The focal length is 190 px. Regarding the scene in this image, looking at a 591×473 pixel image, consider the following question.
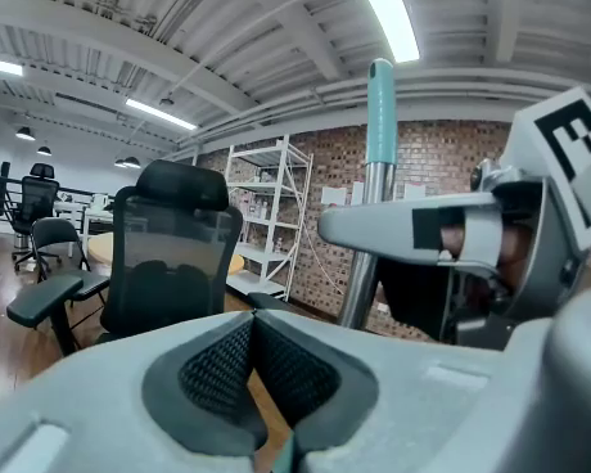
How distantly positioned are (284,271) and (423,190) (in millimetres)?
1897

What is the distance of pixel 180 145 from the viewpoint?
441.9 cm

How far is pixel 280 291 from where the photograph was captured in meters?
2.492

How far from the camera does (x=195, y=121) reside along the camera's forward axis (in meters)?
3.570

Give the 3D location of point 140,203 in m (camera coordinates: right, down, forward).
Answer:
(-0.561, -0.113, 0.561)

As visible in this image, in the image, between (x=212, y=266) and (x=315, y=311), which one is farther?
(x=315, y=311)

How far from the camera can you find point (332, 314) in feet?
7.735

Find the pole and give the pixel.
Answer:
[364, 269]

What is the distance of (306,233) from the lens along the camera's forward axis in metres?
2.576

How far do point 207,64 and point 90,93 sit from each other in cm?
256.3

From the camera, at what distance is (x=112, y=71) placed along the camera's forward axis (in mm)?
1566

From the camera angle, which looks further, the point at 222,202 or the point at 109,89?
the point at 109,89

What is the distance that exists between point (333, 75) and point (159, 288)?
2442mm

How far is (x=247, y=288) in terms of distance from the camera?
2258mm

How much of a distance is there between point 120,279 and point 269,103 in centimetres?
267.6

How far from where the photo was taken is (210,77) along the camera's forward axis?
79.41 inches

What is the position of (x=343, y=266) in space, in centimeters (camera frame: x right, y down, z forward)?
(57.0, 35.6, 231.9)

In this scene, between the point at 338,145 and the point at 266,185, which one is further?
the point at 338,145
